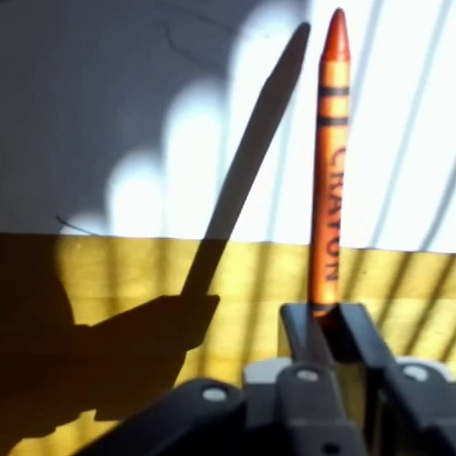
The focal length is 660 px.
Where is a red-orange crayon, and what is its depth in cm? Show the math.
Location: (335, 57)
Opposite edges: (322, 314), (338, 8)
Size in the image = √((338 − 322)² + (314 − 8)²) = 306 px
Physical size ≈ 7.0 cm
Distance from the camera = focal length × physical size ÷ size in the image = 660 × 7.0 ÷ 306 = 15.1 cm
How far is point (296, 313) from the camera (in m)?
0.16
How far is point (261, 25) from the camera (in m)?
0.15
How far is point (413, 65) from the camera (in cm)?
16.2
